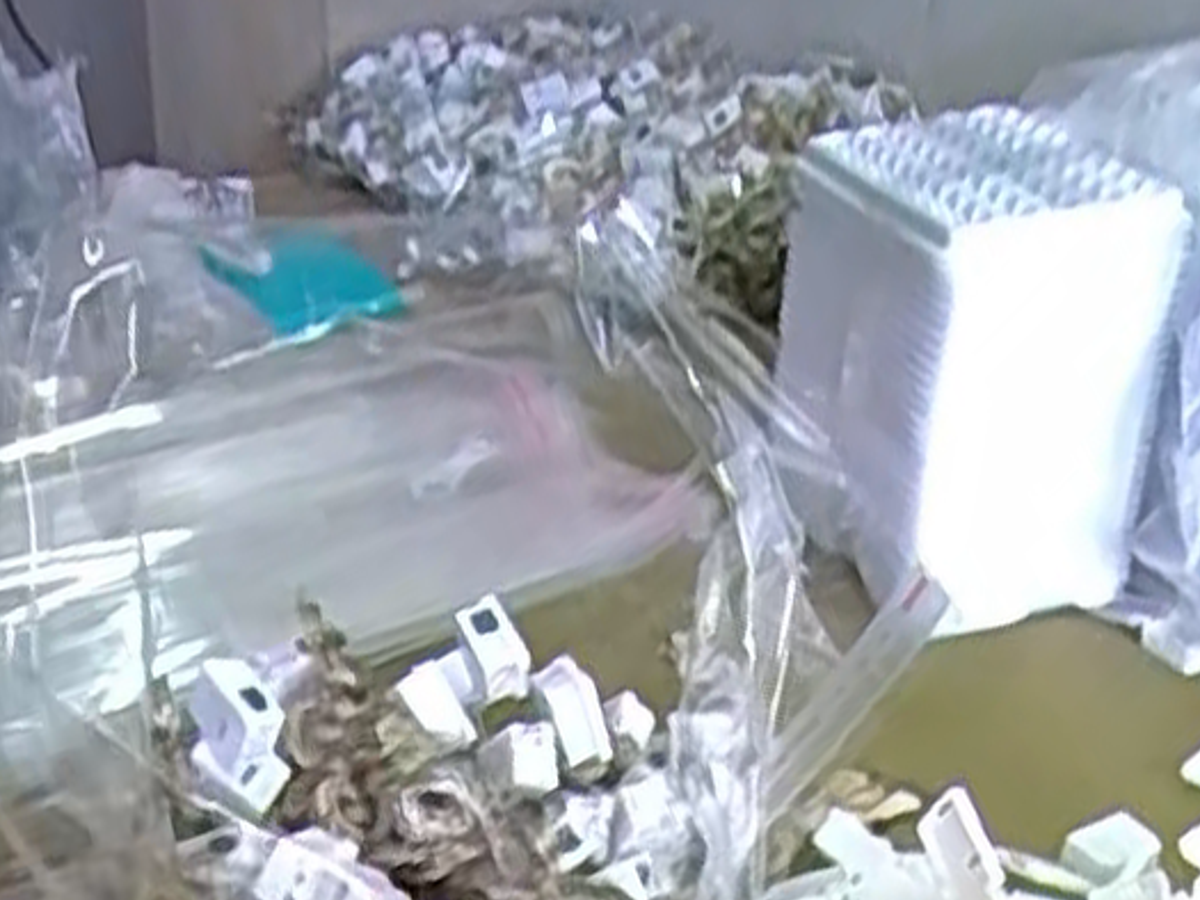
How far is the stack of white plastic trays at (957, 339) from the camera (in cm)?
66.0
